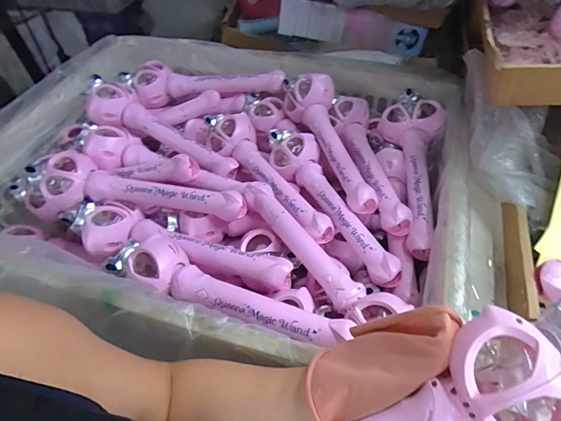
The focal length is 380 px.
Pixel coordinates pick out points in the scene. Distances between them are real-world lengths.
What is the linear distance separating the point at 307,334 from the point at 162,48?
68.5 centimetres

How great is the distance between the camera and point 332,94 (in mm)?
766

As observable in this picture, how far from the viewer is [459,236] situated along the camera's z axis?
0.496m

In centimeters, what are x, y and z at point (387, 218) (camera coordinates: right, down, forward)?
(16.9, 1.3, 58.6)

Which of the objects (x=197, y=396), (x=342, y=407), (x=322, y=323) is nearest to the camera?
(x=342, y=407)

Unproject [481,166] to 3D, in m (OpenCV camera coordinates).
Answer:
(0.296, -0.065, 0.545)

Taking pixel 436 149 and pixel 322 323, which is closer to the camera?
pixel 322 323

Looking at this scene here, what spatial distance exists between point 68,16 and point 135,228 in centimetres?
152.8

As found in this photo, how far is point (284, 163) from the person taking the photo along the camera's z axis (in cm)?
71.2

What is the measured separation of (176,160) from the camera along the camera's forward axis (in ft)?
2.120

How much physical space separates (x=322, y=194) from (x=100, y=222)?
357 mm

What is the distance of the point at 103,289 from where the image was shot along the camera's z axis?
0.475 m

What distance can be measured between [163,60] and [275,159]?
0.358m

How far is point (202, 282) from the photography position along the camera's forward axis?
1.699 ft

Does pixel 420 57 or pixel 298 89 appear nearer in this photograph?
pixel 298 89

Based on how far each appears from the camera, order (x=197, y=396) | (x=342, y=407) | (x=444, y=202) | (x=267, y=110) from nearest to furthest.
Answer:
(x=342, y=407), (x=197, y=396), (x=444, y=202), (x=267, y=110)

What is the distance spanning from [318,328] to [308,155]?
1.112 ft

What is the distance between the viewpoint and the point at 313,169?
676 millimetres

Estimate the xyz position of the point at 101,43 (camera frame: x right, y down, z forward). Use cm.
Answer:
(-40.0, -37.3, 85.1)

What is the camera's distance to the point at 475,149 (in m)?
0.566

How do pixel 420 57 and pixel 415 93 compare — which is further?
pixel 420 57

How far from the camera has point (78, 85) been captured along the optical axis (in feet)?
2.582

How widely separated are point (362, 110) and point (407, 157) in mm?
144
